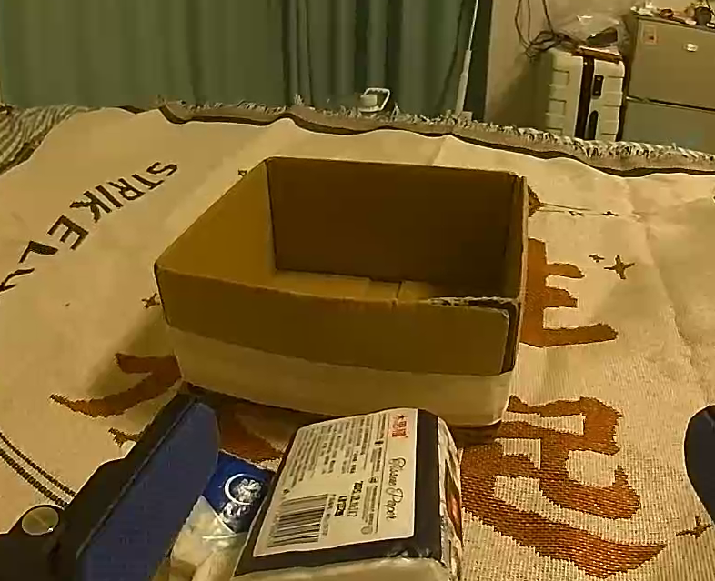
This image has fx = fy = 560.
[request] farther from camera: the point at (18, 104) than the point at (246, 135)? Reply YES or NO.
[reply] YES.
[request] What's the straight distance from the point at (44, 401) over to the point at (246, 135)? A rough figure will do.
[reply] 52 centimeters.
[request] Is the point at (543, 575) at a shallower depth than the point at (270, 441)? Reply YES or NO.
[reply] YES.
